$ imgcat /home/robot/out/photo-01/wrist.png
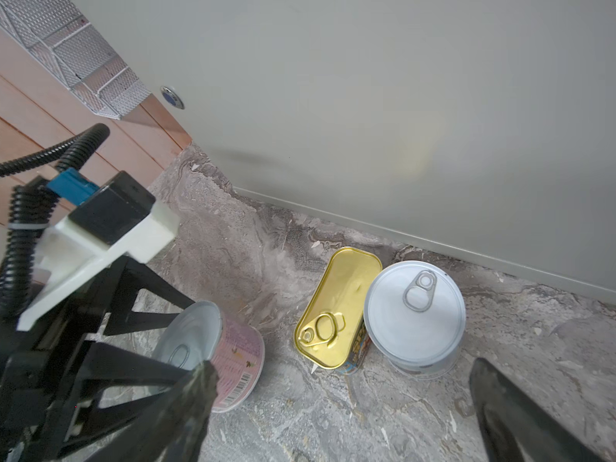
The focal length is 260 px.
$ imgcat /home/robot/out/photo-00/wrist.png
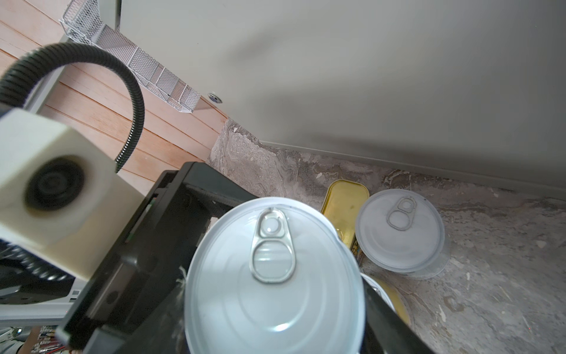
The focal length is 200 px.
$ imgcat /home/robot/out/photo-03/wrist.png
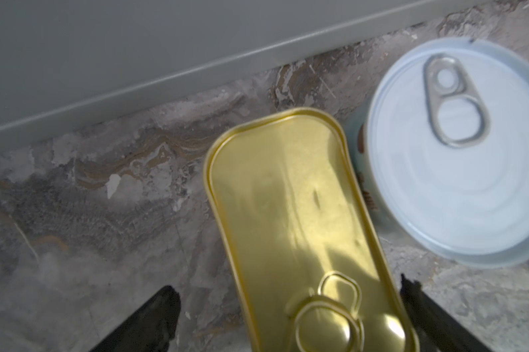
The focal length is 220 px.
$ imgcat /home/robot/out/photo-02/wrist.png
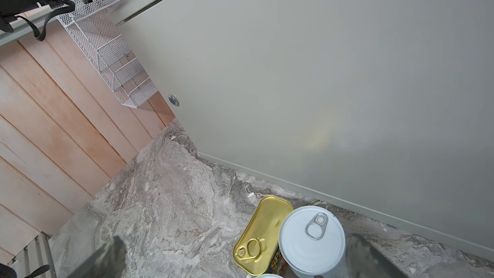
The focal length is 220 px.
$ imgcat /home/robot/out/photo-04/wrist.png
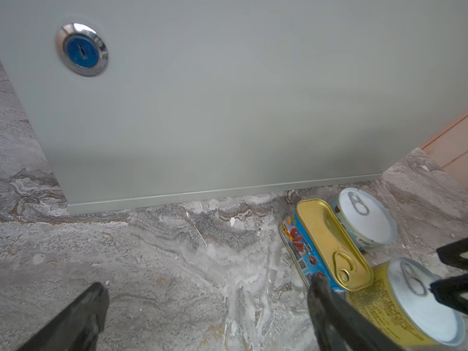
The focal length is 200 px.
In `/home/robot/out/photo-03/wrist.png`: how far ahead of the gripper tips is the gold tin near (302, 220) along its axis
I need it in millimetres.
Roughly 5 millimetres.
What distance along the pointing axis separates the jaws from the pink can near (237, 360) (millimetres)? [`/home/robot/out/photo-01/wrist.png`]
Roughly 90 millimetres.
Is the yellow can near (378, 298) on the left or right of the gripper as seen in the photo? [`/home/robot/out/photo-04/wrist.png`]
Right.
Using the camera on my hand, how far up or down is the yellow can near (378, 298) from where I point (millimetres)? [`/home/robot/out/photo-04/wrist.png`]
117 millimetres down.
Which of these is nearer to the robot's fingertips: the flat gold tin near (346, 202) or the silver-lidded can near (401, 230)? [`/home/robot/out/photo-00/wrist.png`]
The silver-lidded can.
